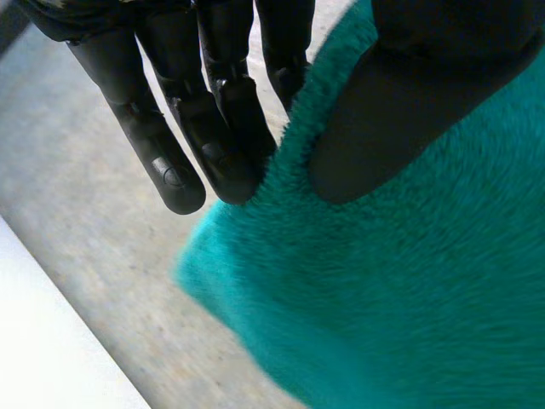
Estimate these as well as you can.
| depth difference (pixel <18, 152> farther than pixel <169, 237>) | 18cm |
| depth difference (pixel <133, 262> farther than pixel <91, 388>) | 12cm |
| depth difference (pixel <114, 141> farther than pixel <128, 391>) | 18cm |
| measured depth of pixel <6, 114> | 92cm |
| Distance (pixel <169, 237>, pixel <18, 152>) | 53cm |
| pixel <133, 262> / pixel <114, 141> distance | 30cm |
